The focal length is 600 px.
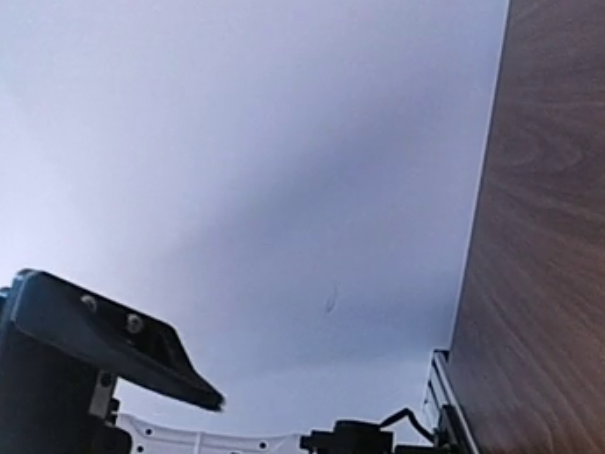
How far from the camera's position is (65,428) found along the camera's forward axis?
0.658ft

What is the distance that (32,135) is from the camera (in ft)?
2.290

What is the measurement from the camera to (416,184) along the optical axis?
26.29 inches

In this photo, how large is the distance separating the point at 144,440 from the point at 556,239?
392 millimetres

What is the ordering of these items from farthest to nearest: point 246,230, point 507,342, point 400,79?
point 246,230 → point 400,79 → point 507,342

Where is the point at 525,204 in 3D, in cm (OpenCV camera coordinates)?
(18.0, -2.1, 46.2)

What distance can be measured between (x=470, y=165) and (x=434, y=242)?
3.91 inches

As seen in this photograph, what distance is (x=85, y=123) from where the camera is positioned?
689 mm

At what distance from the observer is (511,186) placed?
509mm

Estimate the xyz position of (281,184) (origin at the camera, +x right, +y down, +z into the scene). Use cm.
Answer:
(-2.4, -4.8, 68.3)

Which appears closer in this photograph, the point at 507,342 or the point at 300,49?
the point at 507,342

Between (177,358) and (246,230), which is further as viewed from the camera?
(246,230)

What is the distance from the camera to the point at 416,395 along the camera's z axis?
2.363 ft

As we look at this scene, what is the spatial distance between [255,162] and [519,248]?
0.331 metres

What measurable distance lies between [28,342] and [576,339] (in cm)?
29.9

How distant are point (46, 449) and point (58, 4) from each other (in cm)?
62.2

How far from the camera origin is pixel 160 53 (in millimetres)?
666

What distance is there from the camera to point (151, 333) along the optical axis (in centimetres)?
21.3

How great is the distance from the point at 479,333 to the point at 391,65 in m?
0.308

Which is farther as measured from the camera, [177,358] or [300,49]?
[300,49]

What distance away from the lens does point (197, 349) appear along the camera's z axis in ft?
2.415

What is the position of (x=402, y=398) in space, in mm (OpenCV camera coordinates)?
(124, 217, 725)

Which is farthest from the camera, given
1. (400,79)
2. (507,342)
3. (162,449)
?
(400,79)
